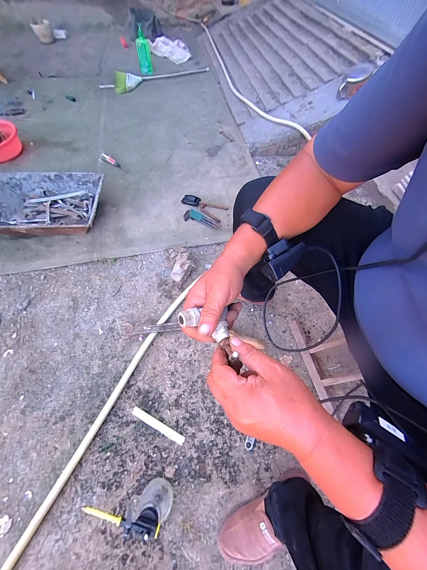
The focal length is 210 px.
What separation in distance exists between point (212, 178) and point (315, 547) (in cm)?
122.4

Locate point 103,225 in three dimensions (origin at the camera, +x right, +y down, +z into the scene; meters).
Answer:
(-0.473, -0.256, 0.891)

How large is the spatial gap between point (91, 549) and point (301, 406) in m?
0.67

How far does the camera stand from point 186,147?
3.816 feet

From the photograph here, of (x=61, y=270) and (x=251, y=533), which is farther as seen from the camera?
(x=61, y=270)

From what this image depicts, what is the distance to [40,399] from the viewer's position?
608mm

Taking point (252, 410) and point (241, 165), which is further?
point (241, 165)

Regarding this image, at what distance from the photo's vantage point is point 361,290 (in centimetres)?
31.6

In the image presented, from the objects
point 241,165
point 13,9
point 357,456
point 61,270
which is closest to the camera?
point 357,456

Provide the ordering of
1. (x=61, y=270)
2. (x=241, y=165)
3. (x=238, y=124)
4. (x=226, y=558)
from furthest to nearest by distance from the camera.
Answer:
(x=238, y=124), (x=241, y=165), (x=61, y=270), (x=226, y=558)

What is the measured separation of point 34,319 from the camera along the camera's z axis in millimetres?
708

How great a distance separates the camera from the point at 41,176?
2.777 feet

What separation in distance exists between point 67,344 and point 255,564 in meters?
0.77

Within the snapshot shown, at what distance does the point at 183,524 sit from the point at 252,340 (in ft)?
1.63

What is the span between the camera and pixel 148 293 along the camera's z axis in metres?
0.79

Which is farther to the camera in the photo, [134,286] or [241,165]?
[241,165]

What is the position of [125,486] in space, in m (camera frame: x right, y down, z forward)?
(-0.228, 0.522, 0.536)

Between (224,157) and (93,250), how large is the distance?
84.7cm

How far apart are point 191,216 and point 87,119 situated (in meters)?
0.90

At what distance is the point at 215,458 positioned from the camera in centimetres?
58.1

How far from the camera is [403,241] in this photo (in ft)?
0.74

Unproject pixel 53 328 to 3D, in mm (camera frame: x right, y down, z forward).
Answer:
(-545, 149, 702)

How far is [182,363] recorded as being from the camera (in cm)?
68.8
